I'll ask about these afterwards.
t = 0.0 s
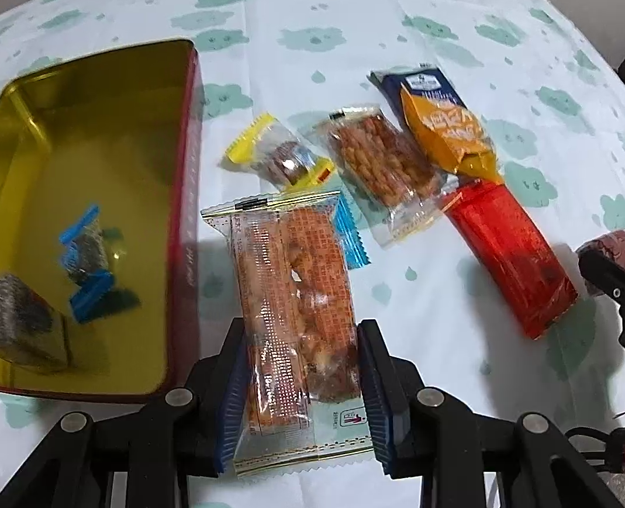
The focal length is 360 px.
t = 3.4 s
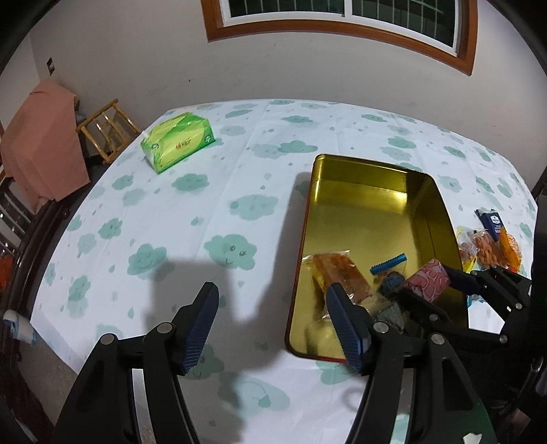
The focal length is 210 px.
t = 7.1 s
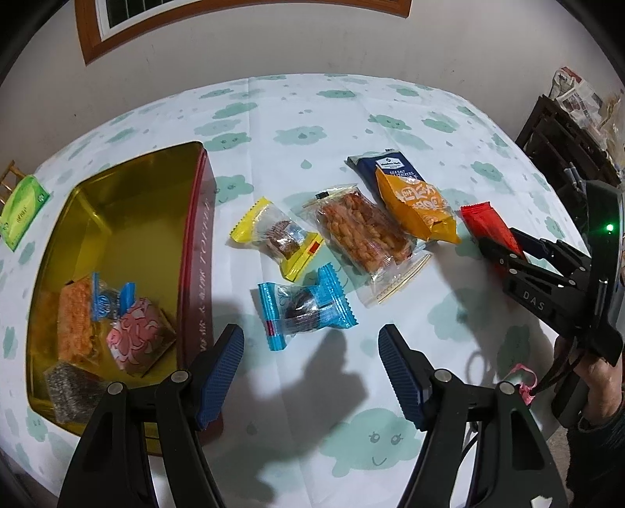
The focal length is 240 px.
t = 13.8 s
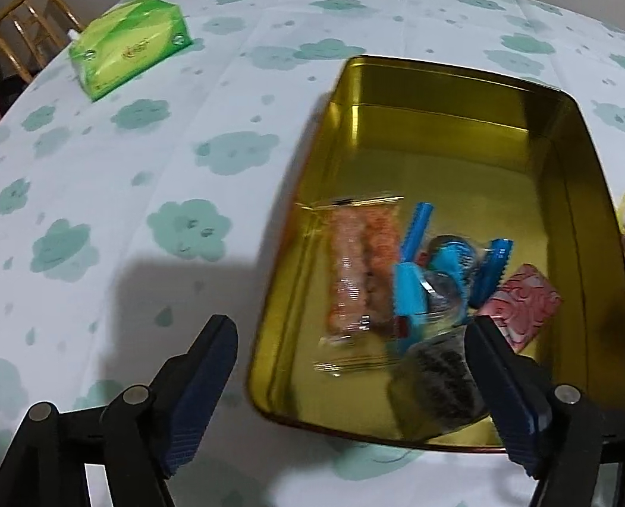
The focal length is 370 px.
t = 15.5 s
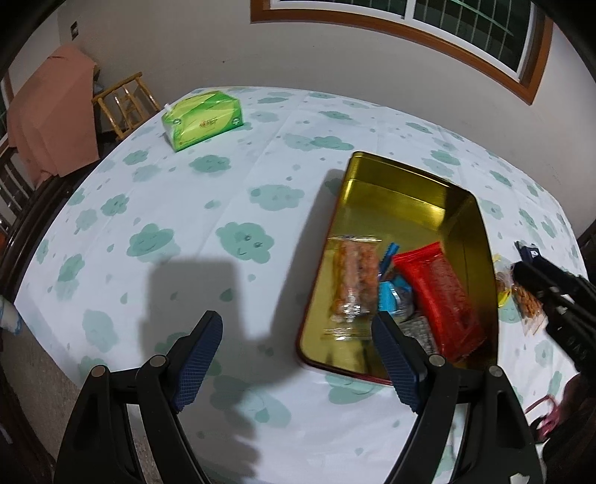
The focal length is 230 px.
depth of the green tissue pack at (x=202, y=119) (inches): 12.2
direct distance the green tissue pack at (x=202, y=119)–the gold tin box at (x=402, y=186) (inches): 12.8
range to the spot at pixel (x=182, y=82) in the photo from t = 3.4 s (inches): 39.0
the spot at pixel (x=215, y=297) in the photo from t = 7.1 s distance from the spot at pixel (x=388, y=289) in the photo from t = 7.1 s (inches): 4.9
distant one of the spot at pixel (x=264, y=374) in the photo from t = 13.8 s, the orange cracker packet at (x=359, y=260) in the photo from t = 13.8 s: orange cracker packet at (x=359, y=260) in the photo from t = 13.8 s
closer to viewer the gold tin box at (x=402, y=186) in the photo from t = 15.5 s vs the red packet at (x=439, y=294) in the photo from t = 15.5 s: red packet
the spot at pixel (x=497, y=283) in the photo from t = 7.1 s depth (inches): 7.1
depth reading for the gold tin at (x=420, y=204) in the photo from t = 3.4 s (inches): 10.0
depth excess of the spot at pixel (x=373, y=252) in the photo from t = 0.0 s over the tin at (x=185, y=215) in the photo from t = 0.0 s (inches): 1.5
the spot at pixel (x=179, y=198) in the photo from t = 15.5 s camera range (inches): 10.5
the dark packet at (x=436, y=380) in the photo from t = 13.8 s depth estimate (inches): 4.7
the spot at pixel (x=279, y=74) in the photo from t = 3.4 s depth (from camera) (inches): 36.1
